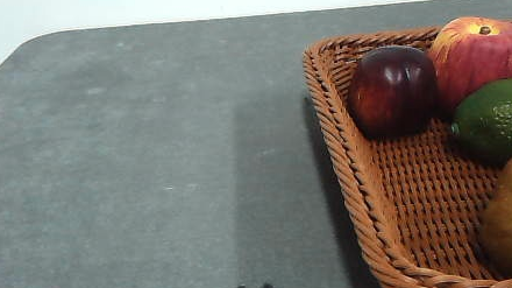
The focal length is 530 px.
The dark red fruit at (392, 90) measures 6.2 cm across.
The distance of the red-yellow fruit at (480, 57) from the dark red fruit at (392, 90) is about 6.3 cm.
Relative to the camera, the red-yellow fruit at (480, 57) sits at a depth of 35.7 cm.
